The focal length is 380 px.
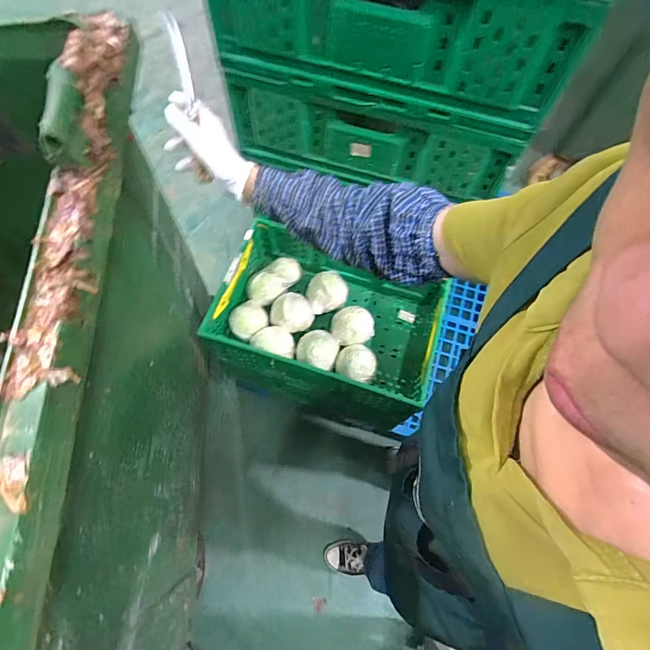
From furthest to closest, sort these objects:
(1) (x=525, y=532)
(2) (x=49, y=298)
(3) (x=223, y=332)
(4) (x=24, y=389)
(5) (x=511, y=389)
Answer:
(3) (x=223, y=332) > (2) (x=49, y=298) > (4) (x=24, y=389) > (5) (x=511, y=389) > (1) (x=525, y=532)

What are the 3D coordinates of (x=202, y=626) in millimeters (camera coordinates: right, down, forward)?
(-382, 940, 1188)

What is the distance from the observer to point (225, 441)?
1.377 m

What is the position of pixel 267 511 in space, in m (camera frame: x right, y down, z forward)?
(-0.206, 0.670, 1.368)

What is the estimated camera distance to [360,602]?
127.3 cm

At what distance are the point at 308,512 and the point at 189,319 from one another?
822 millimetres

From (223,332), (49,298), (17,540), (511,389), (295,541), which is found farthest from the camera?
(295,541)

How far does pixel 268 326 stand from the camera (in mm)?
1158

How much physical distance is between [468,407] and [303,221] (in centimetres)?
32.9

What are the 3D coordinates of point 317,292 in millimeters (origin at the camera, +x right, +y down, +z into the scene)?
(-23, -103, 1200)

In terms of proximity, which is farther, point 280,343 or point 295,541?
point 295,541

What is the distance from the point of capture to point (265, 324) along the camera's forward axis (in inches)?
45.98

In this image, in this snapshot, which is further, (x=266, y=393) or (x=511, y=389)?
(x=266, y=393)

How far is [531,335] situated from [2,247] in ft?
4.541

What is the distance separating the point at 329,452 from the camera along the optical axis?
146.0 centimetres

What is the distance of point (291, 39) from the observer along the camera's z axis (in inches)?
26.38

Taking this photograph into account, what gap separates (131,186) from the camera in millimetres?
799

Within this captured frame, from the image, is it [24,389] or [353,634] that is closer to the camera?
[24,389]

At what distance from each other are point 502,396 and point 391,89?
62.6 cm

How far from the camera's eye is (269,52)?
70.0 cm

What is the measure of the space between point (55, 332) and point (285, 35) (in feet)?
2.022

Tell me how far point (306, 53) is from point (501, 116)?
1.185 feet

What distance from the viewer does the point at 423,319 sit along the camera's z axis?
1.255 metres
